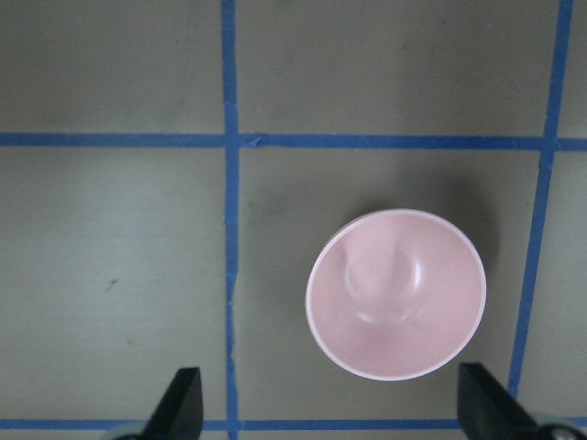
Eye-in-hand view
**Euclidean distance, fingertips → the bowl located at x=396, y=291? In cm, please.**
18.0

